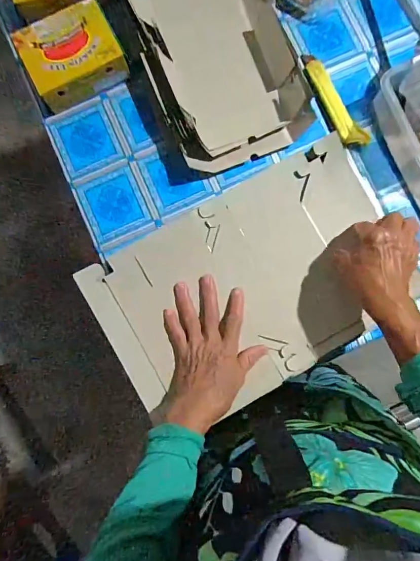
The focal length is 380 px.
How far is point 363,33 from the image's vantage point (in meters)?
0.53

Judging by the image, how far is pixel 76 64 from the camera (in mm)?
482

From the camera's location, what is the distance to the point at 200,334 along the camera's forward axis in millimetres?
484

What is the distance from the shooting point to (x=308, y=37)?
52.9 cm

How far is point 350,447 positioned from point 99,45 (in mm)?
549

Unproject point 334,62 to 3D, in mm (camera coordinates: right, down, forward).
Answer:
(175, -308, 530)

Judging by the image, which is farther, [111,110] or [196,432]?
[111,110]

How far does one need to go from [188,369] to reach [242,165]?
11.33 inches

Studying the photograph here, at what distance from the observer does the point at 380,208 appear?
0.51m

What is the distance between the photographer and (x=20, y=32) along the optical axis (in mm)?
480

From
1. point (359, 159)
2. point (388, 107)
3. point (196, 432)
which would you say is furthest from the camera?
point (359, 159)

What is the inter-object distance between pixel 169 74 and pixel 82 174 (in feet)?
0.60

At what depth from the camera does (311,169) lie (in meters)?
0.50

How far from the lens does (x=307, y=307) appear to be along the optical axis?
1.568 ft

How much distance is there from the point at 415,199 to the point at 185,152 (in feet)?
1.04

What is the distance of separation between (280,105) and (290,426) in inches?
15.98

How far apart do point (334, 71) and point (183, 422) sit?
50.9cm

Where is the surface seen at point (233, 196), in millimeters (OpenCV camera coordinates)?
(31, -111, 497)

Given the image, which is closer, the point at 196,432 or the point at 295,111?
the point at 196,432

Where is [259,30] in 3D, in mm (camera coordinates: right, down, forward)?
(66, -338, 508)

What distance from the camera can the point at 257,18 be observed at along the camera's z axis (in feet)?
1.66

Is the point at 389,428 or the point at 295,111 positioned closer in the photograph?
the point at 389,428

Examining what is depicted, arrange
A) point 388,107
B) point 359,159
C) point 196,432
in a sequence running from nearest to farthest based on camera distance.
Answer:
point 196,432 → point 388,107 → point 359,159
